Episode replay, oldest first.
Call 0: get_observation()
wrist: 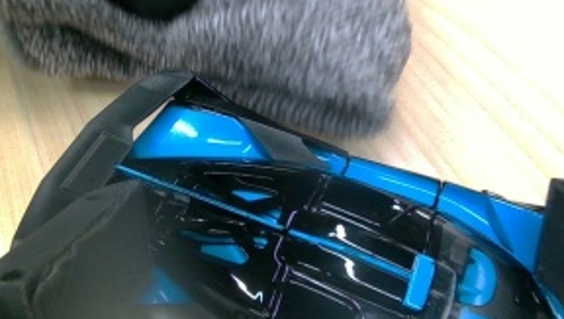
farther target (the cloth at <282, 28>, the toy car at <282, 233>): cloth
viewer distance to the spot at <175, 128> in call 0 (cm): 11.6
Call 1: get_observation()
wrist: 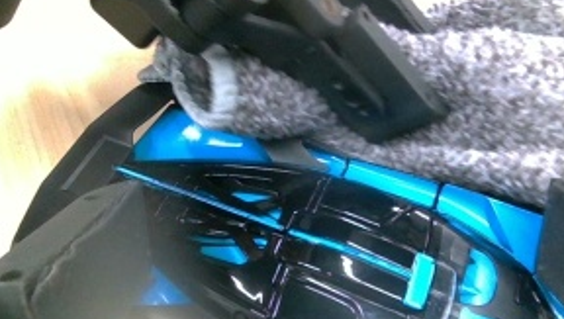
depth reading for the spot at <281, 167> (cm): 10.7
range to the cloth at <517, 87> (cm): 10.1
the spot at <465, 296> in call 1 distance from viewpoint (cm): 9.0
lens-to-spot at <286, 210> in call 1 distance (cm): 9.6
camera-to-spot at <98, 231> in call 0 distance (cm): 6.9
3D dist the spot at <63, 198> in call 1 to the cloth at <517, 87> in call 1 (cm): 11.0
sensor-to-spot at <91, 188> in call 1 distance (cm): 10.4
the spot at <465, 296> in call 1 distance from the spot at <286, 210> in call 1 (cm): 4.3
